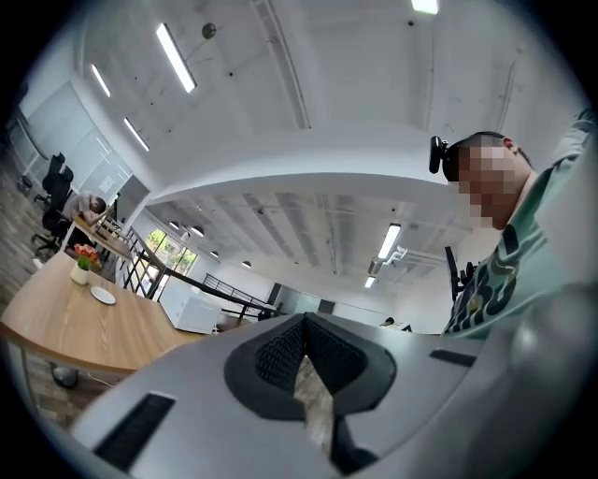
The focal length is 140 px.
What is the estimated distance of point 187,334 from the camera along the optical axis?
0.67m

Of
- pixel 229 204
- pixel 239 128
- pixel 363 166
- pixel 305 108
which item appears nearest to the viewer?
pixel 363 166

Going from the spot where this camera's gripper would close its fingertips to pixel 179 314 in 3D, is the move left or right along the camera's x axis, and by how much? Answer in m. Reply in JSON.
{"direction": "left", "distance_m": 0.769}

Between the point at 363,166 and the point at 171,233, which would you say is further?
the point at 171,233

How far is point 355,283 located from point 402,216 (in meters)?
4.41

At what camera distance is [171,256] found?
6318mm

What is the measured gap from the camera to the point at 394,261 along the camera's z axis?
115.75 inches

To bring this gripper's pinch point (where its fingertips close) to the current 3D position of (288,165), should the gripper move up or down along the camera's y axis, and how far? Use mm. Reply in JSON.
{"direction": "up", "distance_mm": 783}

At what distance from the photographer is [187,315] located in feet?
2.28

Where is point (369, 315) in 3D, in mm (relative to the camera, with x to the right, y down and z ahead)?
(2929, 3187, 5257)

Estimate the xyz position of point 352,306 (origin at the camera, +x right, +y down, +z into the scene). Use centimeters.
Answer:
(228.1, 287.3, 566.4)

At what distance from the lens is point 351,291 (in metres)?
5.96

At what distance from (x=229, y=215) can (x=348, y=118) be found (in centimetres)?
511.7

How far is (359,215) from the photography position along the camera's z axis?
294.9 cm

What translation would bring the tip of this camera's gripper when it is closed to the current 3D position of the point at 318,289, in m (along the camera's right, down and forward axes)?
(0.817, 2.237, 6.299)

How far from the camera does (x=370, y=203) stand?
2.58 metres

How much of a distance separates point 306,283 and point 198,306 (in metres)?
6.21

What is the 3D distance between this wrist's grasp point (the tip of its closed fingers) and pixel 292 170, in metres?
1.25

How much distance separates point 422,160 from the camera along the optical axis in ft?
2.77

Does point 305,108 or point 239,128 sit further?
point 239,128

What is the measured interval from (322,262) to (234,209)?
4.37 m

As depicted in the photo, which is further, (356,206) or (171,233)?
(171,233)

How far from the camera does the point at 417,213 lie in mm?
2162

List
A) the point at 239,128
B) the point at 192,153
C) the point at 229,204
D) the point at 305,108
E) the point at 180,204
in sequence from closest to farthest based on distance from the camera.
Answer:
the point at 305,108
the point at 239,128
the point at 192,153
the point at 229,204
the point at 180,204

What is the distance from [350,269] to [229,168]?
17.070 ft

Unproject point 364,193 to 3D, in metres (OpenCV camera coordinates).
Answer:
(0.510, -0.378, 1.035)

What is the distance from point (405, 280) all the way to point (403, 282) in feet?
0.65
